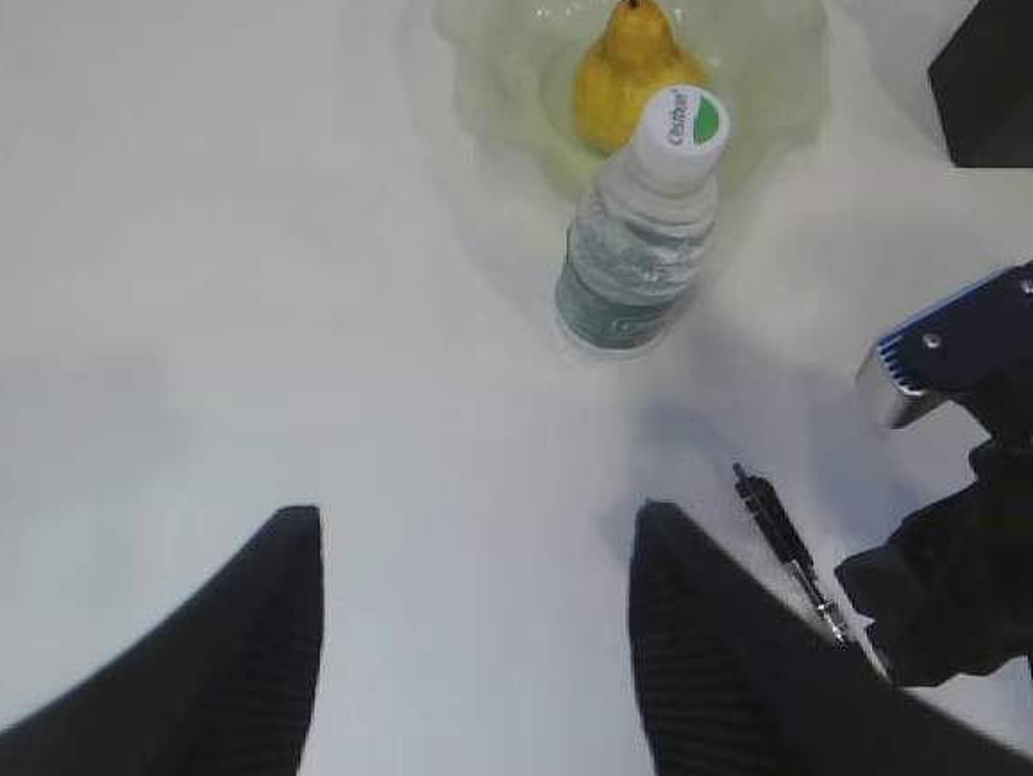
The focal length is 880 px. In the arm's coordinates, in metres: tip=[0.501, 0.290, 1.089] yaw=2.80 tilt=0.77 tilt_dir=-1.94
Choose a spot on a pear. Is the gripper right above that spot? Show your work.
Pear: at (622, 77)
Spot straight below the gripper: (445, 669)
Offset right in the image ≈ 0.087 m
Offset up in the image ≈ 0.289 m
Image right, in the arm's axes = (cos(yaw), sin(yaw)) = (cos(2.80), sin(2.80)) = (-0.942, 0.335)
Image up, in the arm's axes = (-sin(yaw), cos(yaw)) = (-0.335, -0.942)
Move = offset right * image right + offset up * image up = 0.087 * (-0.942, 0.335) + 0.289 * (-0.335, -0.942) = (-0.179, -0.243) m
Goal = tip + move = (0.501, 0.290) + (-0.179, -0.243) = (0.322, 0.047) m
Distance to move = sqrt((-0.179)^2 + (-0.243)^2) = 0.302 m
Lined up (within 0.02 m)? 0.302 >= 0.02, so no
